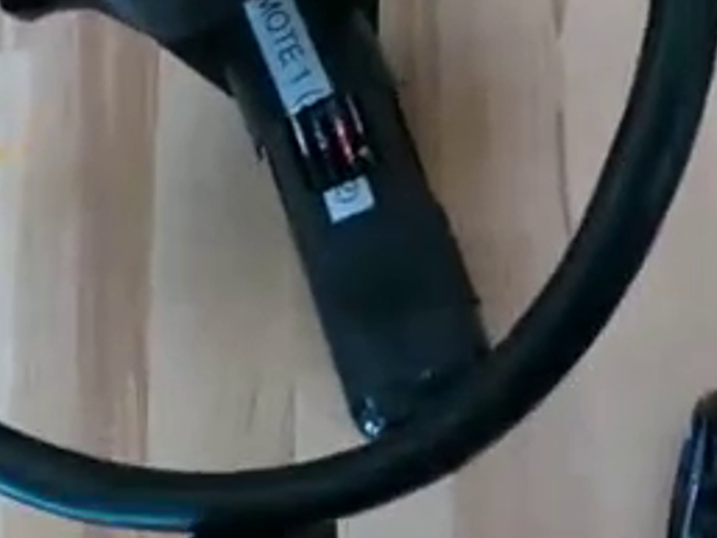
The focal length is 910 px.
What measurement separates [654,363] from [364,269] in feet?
0.269

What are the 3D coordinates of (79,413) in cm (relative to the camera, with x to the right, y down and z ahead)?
(-8.1, 4.3, 27.4)

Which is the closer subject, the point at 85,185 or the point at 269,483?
the point at 269,483

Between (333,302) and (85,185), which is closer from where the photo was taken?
(333,302)

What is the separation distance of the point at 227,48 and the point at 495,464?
13.1 centimetres

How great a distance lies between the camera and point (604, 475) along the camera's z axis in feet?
0.759

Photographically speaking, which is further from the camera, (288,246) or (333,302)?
(288,246)

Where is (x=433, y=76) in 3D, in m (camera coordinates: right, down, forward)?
(0.024, -0.058, 0.281)

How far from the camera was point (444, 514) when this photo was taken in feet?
0.782

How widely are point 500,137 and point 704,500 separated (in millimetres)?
127

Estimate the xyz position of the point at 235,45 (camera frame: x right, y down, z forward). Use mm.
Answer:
(-31, -58, 251)

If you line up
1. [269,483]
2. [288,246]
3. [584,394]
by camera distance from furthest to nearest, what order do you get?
1. [288,246]
2. [584,394]
3. [269,483]

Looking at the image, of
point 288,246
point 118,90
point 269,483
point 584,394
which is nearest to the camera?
point 269,483

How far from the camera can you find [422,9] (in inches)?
11.39

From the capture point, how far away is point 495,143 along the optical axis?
26.9 cm

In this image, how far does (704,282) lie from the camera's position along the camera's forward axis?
24.1 centimetres

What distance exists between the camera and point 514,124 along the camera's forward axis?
270 mm

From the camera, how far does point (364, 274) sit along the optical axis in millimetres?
238

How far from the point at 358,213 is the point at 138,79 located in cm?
10.5

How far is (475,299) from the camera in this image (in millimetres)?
239

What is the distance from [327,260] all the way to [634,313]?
0.085 m

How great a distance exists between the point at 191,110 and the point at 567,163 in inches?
4.69

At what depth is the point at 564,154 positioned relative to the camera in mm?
262
